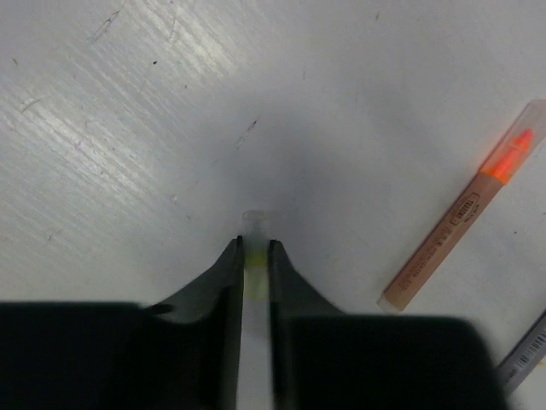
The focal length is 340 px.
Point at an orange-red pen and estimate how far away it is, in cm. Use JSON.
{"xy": [465, 218], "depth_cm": 15.5}
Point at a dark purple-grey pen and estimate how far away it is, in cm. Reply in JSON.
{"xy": [522, 363], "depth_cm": 19.4}
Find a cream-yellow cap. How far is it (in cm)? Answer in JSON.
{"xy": [257, 224], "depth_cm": 15.1}
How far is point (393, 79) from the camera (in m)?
0.140
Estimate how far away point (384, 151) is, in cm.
14.9
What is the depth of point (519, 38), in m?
0.142
